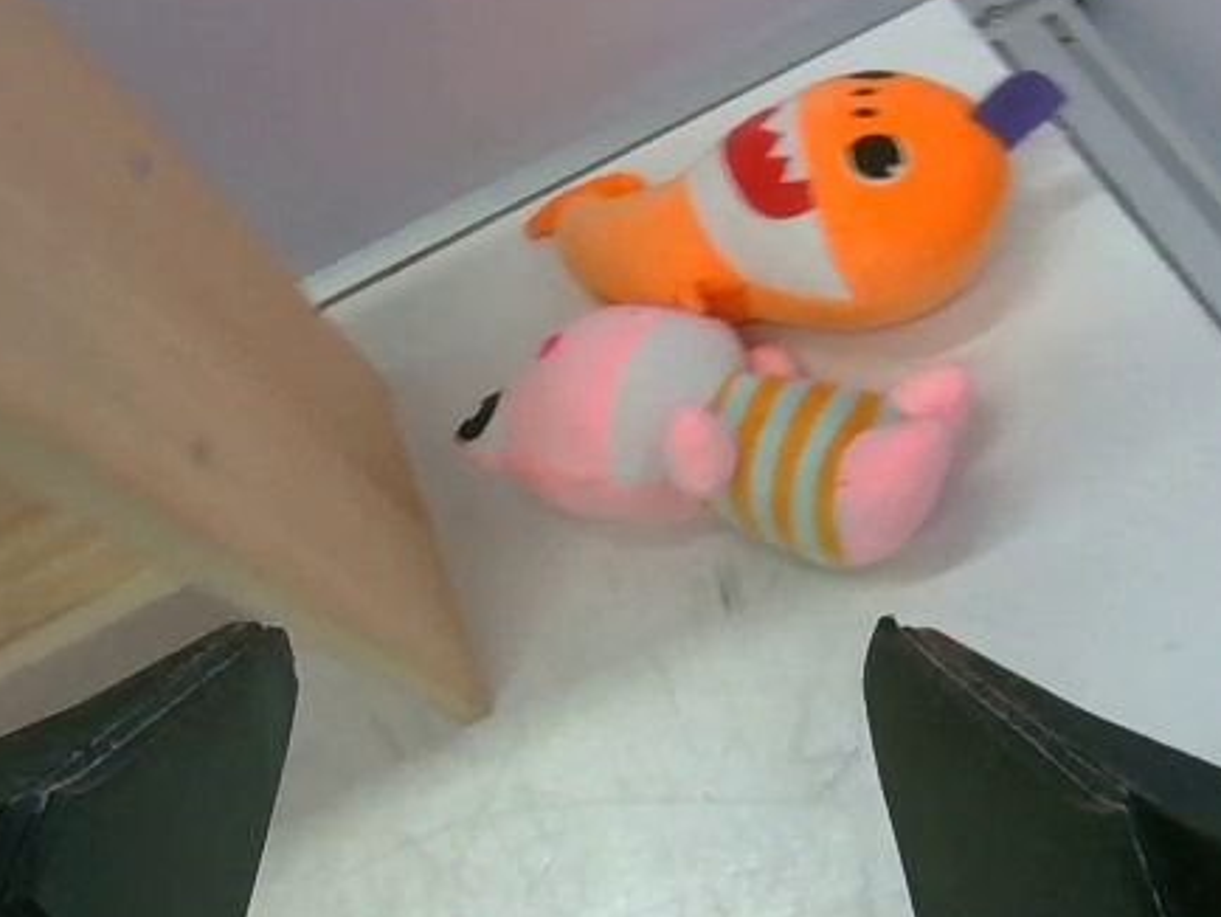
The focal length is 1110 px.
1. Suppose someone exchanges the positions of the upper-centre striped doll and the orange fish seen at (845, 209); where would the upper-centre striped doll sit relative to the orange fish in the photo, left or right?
right
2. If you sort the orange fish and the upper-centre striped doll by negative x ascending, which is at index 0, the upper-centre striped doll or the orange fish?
the orange fish
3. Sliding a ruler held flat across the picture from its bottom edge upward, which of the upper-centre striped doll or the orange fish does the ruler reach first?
the upper-centre striped doll
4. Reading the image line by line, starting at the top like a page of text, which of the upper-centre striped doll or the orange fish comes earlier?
the orange fish
